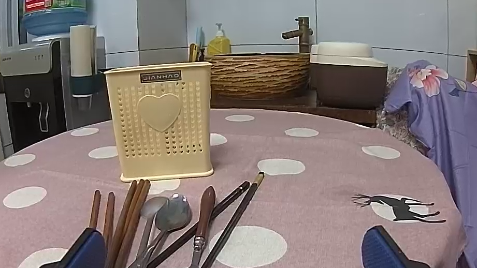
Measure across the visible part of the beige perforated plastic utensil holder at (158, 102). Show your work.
Real size ≈ 12.8 cm
Edge pixels: (113, 125), (208, 119)
Apparent size = √((208 − 113)² + (125 − 119)²) = 95 px
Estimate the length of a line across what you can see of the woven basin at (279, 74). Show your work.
Real size ≈ 14.3 cm
Edge pixels: (259, 53), (259, 99)
Apparent size = 99 − 53 = 46 px
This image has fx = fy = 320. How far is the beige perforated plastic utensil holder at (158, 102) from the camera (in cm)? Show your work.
Distance from the camera = focal length × real size ÷ apparent size = 320 × 12.8 ÷ 95 = 43.1 cm
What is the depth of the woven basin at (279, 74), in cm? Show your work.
Distance from the camera = focal length × real size ÷ apparent size = 320 × 14.3 ÷ 46 = 99.5 cm
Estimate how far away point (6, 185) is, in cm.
40.6
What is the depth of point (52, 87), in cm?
89.3
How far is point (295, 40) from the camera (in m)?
1.286
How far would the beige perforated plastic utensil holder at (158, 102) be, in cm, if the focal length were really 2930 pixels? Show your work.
Distance from the camera = focal length × real size ÷ apparent size = 2930 × 12.8 ÷ 95 = 394.8 cm
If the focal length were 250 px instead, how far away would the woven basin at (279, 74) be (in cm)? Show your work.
Distance from the camera = focal length × real size ÷ apparent size = 250 × 14.3 ÷ 46 = 77.7 cm
